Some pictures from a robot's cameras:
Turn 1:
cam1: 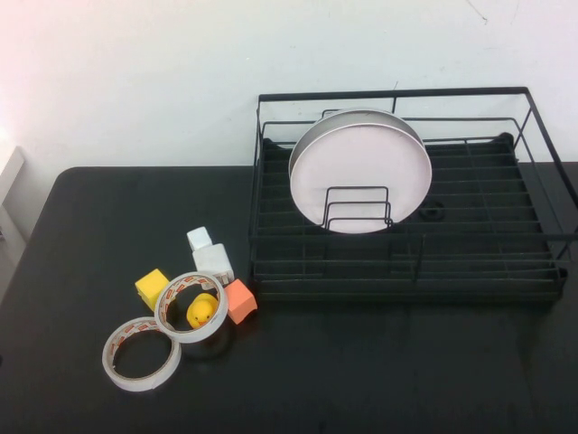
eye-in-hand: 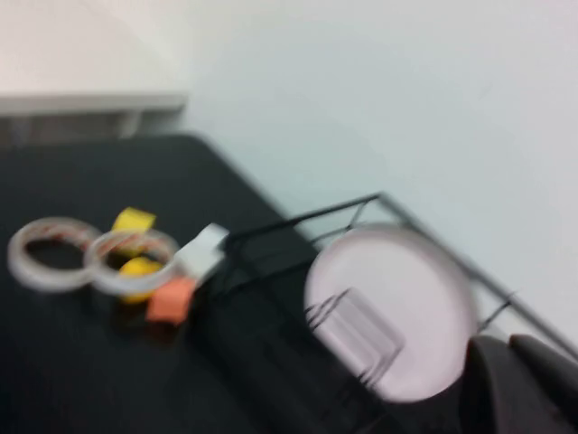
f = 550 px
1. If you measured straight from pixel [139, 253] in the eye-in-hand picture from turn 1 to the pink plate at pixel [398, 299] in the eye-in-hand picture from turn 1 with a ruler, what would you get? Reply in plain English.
The vector from pixel [139, 253] in the eye-in-hand picture from turn 1 to the pink plate at pixel [398, 299] in the eye-in-hand picture from turn 1 has a length of 302 millimetres.
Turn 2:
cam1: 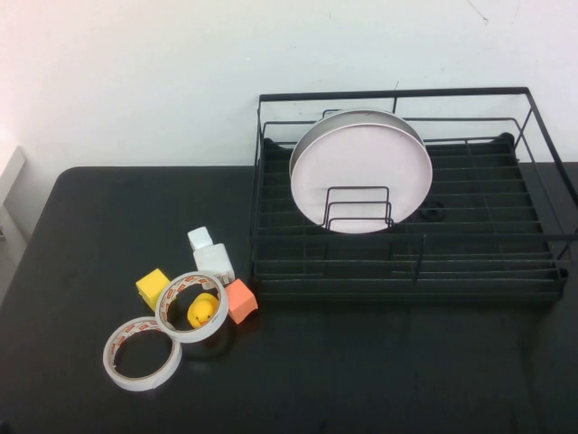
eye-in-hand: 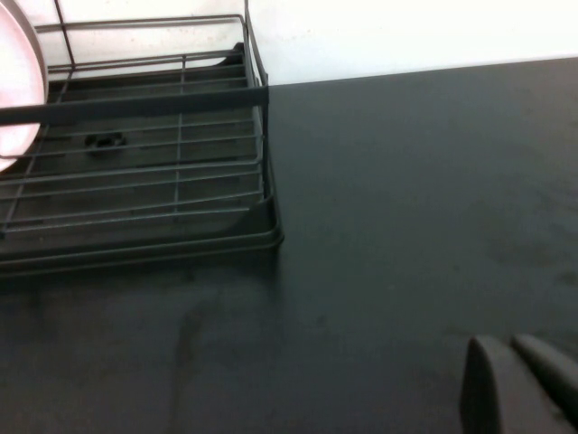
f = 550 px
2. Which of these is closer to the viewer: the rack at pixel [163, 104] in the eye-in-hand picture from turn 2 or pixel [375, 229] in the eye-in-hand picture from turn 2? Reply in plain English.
Between the rack at pixel [163, 104] in the eye-in-hand picture from turn 2 and pixel [375, 229] in the eye-in-hand picture from turn 2, the one more in the foreground is the rack at pixel [163, 104] in the eye-in-hand picture from turn 2.
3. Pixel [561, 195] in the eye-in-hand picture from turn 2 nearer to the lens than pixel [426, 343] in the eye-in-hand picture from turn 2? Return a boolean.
False
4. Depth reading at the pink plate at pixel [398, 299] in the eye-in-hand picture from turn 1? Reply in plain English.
From the lens, the pink plate at pixel [398, 299] in the eye-in-hand picture from turn 1 is about 598 millimetres away.
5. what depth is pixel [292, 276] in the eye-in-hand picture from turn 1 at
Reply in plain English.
In camera coordinates, pixel [292, 276] in the eye-in-hand picture from turn 1 has a depth of 714 millimetres.
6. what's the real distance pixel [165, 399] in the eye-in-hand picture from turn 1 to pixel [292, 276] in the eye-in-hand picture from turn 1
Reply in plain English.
The direct distance between pixel [165, 399] in the eye-in-hand picture from turn 1 and pixel [292, 276] in the eye-in-hand picture from turn 1 works out to 248 millimetres.
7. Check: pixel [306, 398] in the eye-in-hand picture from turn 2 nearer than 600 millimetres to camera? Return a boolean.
True
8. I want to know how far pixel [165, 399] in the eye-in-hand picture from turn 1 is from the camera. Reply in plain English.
Pixel [165, 399] in the eye-in-hand picture from turn 1 is at a depth of 522 millimetres.
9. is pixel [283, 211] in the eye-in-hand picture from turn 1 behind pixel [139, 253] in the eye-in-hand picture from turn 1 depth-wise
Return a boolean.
True
